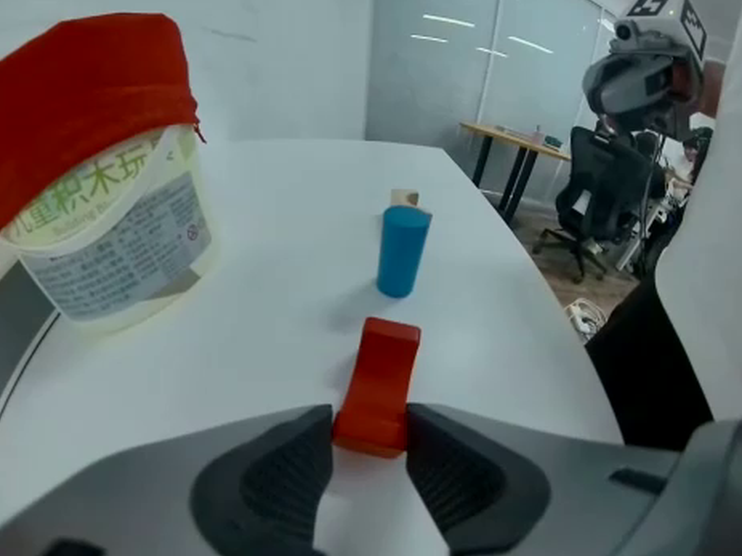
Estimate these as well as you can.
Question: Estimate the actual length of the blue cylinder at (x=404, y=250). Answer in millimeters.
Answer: ~61 millimeters

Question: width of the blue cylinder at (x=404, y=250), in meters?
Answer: ~0.028 meters

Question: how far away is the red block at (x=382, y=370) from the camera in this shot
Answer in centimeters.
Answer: ~12.1 centimeters

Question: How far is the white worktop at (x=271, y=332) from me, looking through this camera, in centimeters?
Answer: ~14.6 centimeters

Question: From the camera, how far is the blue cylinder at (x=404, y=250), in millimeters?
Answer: ~145 millimeters

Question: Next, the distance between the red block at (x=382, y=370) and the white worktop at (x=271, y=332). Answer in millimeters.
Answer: ~75 millimeters

